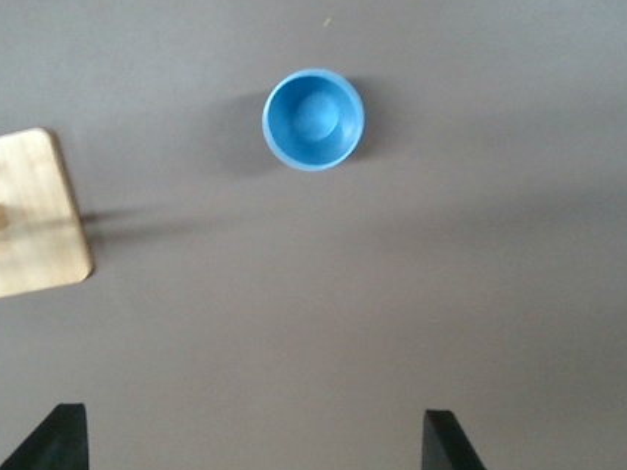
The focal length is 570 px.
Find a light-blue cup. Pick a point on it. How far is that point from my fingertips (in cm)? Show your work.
Where the fingertips would meet: at (255, 441), depth ≈ 16.4 cm
Light-blue cup: at (314, 115), depth ≈ 54.9 cm
Forward = object depth - fingertip depth = 54.9 - 16.4 = 38.5 cm
Right of the fingertips ≈ 3.2 cm
Down from the fingertips ≈ -16.8 cm
Distance = √(forward² + right² + down²) = √(38.5² + 3.2² + (-16.8)²) = 42.1 cm
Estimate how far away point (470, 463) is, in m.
0.122
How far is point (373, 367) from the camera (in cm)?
61.5
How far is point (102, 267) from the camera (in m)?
0.600
